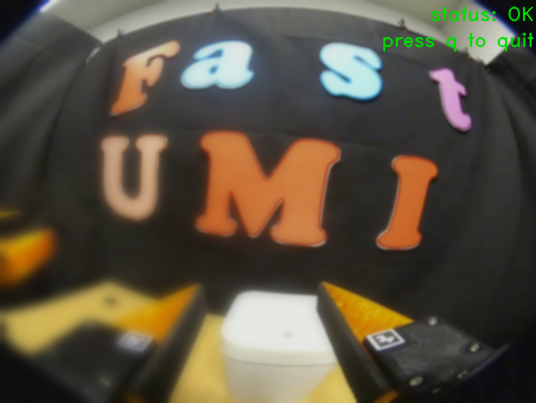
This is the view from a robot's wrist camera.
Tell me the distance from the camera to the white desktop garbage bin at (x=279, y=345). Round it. about 0.23 m
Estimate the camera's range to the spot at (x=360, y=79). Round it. about 0.47 m
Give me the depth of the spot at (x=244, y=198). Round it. about 0.51 m
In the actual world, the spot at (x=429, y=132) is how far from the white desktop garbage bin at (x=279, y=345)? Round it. about 0.66 m
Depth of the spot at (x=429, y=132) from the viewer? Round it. about 0.45 m
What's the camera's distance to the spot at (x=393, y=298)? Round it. about 0.52 m
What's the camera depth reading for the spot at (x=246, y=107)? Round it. about 0.49 m
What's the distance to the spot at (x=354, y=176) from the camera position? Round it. about 0.48 m
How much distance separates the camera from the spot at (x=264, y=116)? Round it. about 0.49 m
